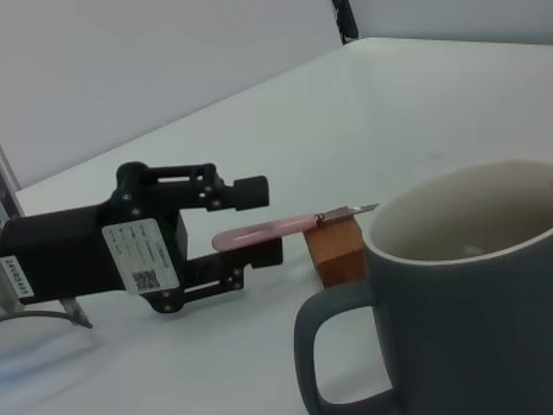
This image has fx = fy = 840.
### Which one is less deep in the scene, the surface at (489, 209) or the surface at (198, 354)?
The surface at (489, 209).

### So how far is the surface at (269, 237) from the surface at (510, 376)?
21.1 cm.

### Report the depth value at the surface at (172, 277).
46.5 cm.

